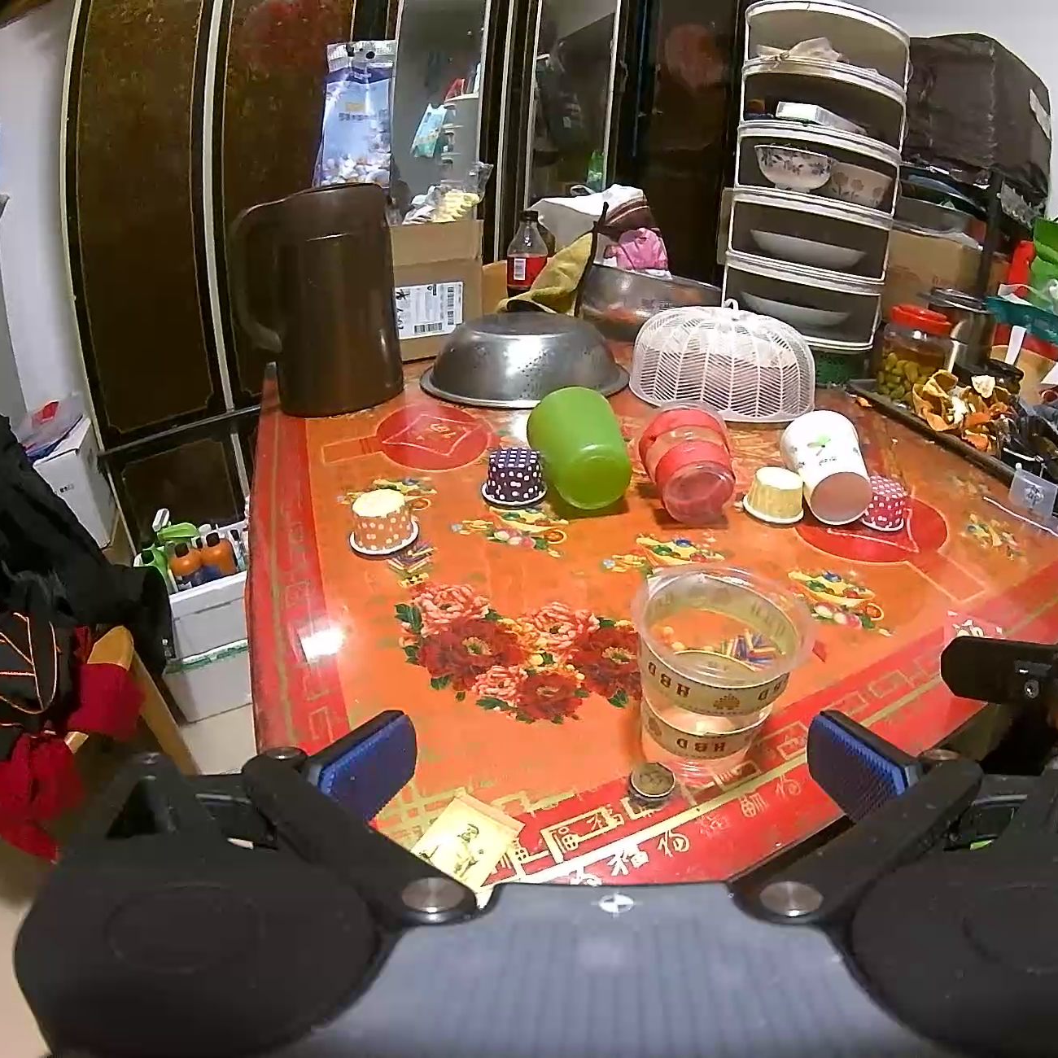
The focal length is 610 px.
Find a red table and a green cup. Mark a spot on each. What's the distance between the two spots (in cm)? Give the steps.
Red table: at (325, 521), depth ≈ 42.7 cm
Green cup: at (579, 460), depth ≈ 42.1 cm
Offset in the image plane ≈ 20.0 cm
Depth offset = 42.7 - 42.1 = 0.6 cm
Straight-line distance = √(offset in the image plane² + depth offset²) = √(20.0² + 0.6²) = 20.0 cm
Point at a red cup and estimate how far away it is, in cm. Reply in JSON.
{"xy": [687, 464], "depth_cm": 41.4}
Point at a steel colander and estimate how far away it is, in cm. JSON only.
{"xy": [525, 360], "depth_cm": 63.7}
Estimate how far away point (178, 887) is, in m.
0.05
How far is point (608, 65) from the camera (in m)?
1.04
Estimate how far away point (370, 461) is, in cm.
51.2
